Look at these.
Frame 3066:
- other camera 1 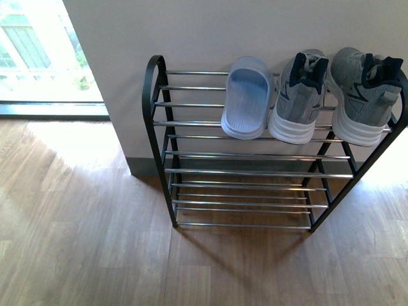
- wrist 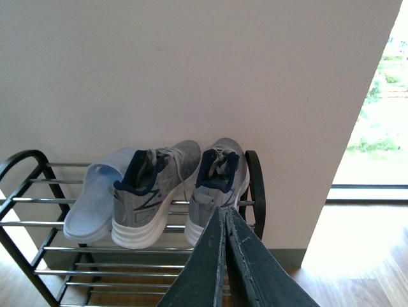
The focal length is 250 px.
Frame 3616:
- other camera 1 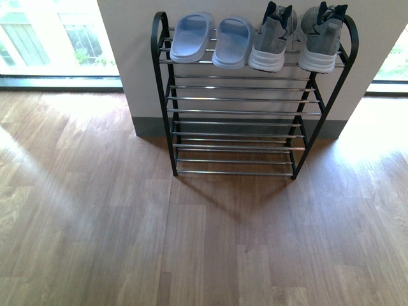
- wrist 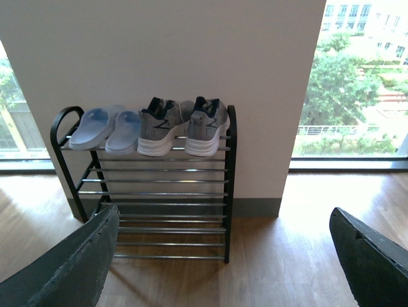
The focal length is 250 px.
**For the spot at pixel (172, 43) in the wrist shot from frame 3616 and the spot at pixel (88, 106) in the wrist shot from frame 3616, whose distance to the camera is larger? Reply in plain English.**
Ranking the spot at pixel (172, 43) in the wrist shot from frame 3616 and the spot at pixel (88, 106) in the wrist shot from frame 3616 by depth, the farther comes out as the spot at pixel (88, 106) in the wrist shot from frame 3616.

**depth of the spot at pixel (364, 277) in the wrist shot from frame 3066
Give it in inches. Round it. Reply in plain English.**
The camera is separated from the spot at pixel (364, 277) in the wrist shot from frame 3066 by 37 inches.

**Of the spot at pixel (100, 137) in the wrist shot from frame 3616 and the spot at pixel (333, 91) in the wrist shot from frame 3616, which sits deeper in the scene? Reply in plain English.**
Measured from the camera, the farther of the spot at pixel (100, 137) in the wrist shot from frame 3616 and the spot at pixel (333, 91) in the wrist shot from frame 3616 is the spot at pixel (333, 91) in the wrist shot from frame 3616.

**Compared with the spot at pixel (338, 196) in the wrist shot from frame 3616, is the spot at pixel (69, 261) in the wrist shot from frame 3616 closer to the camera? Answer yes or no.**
Yes

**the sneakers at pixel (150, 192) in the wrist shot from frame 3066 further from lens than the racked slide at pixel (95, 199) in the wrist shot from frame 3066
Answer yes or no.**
No

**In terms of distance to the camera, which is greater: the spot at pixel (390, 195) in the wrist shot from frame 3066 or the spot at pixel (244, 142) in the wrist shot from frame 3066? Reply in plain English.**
Depth comparison of the spot at pixel (390, 195) in the wrist shot from frame 3066 and the spot at pixel (244, 142) in the wrist shot from frame 3066: the farther is the spot at pixel (390, 195) in the wrist shot from frame 3066.

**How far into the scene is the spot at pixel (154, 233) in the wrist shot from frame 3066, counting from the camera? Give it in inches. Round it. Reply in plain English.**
Looking through the camera, the spot at pixel (154, 233) in the wrist shot from frame 3066 is about 16 inches away.

